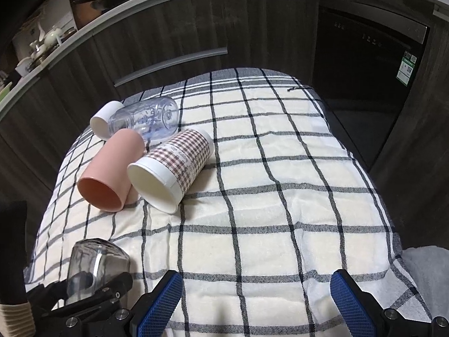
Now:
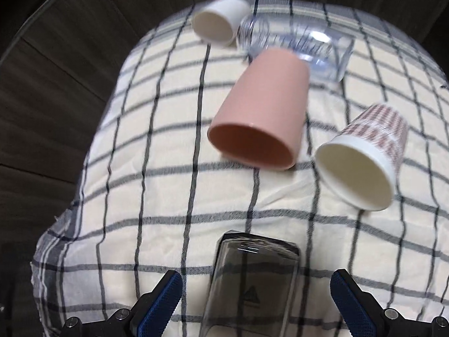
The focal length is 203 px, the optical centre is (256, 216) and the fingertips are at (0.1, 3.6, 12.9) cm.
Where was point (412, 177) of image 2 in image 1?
[239, 172]
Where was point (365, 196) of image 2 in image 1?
[166, 200]
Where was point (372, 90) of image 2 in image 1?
[204, 127]
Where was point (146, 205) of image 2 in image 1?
[63, 252]
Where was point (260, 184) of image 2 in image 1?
[116, 221]
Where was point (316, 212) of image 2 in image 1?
[146, 228]
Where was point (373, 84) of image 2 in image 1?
[207, 122]
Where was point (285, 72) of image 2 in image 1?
[117, 142]
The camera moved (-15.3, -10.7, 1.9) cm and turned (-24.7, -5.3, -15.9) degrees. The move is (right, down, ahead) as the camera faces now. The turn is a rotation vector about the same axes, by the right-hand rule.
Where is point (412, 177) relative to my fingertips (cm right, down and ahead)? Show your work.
Same point in image 1: (239, 172)
Lens distortion: too large to triangulate
Depth by eye ≈ 18.2 cm
Right of the camera ≈ 18.2 cm
Down from the camera ≈ -4.7 cm
From the fingertips = (right, down, depth) - fingertips = (18.2, -4.7, 18.2) - (0.1, 3.6, 12.9) = (18.1, -8.3, 5.3) cm
Would closing now pinch that exact spot? no
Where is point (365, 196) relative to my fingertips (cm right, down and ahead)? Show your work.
Same point in image 1: (166, 200)
Lens distortion: too large to triangulate
Depth by eye ≈ 15.9 cm
Right of the camera ≈ 9.6 cm
Down from the camera ≈ -1.8 cm
From the fingertips = (right, down, depth) - fingertips = (9.6, -1.8, 15.9) - (0.1, 3.6, 12.9) = (9.5, -5.4, 3.0) cm
Would closing now pinch that exact spot? no
